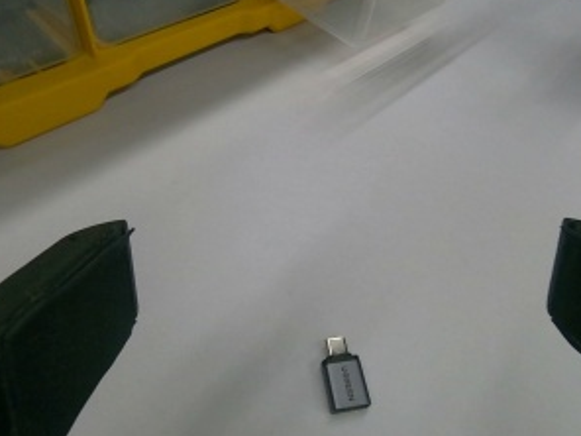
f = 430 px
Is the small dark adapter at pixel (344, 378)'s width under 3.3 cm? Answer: yep
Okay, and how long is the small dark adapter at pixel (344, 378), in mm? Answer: 27 mm
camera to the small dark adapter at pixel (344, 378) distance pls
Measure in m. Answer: 0.16 m
